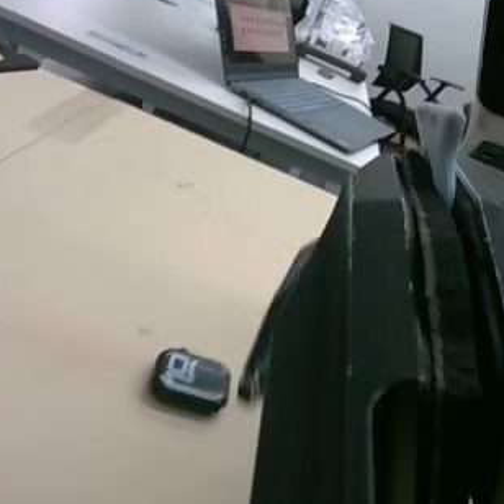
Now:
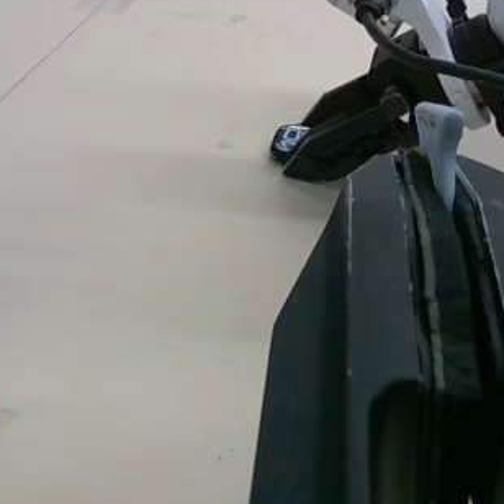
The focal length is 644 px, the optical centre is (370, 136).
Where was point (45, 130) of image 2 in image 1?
out of view
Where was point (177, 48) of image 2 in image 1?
[120, 202]
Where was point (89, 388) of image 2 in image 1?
out of view
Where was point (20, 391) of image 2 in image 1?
out of view
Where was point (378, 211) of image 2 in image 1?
on the gripper
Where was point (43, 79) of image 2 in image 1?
out of view
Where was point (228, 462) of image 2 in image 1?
out of view
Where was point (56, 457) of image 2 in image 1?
out of view
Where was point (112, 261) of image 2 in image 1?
out of view
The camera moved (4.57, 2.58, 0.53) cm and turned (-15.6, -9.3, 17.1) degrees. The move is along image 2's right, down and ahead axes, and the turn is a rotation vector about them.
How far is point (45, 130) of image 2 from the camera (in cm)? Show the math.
In image 1: out of view, so can't triangulate
Estimated depth ≈ 38.2 cm
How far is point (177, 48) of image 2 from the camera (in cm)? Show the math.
In image 1: (120, 202)
Lens distortion: small
Corrected for the turn = (120, 202) rotated by (15.6, 9.3, -17.1) degrees = (237, 81)
Parallax in x = 237 − 177 = 60 px
Pixels from centre = 237 − 370 = -133 px
Depth = (focal length × move right − pixels from centre × move ahead) ÷ parallax = (644 × 4.57 − (-133) × 0.53) ÷ 60 = (2943.08 − (-70.49)) ÷ 60 = 3013.57 ÷ 60 = 50.2 cm
